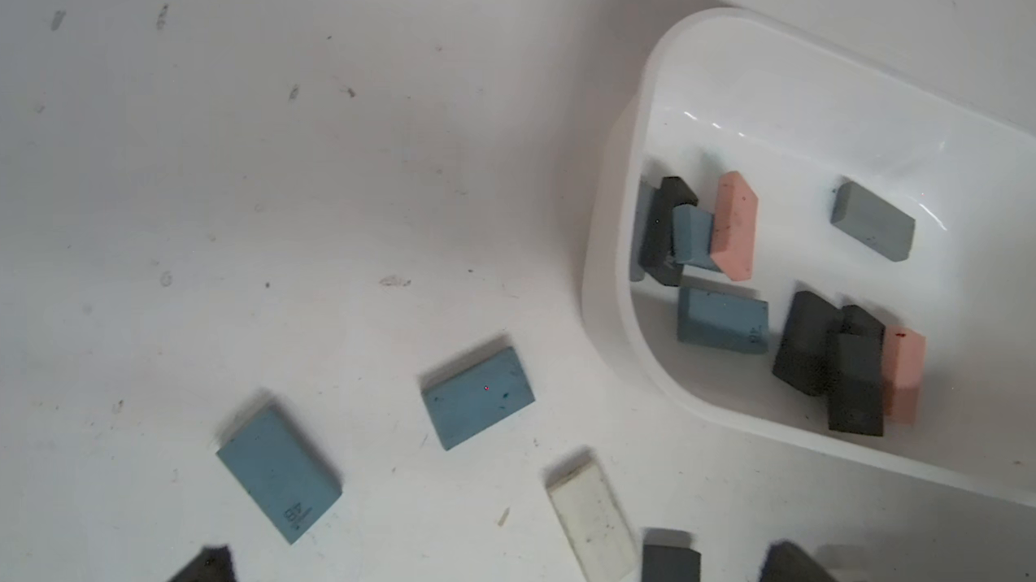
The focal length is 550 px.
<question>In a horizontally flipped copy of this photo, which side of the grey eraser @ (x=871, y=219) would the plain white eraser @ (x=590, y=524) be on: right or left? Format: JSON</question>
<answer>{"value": "right"}</answer>
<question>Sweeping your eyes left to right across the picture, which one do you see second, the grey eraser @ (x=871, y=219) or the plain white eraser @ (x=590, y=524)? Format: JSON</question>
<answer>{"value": "the grey eraser"}</answer>
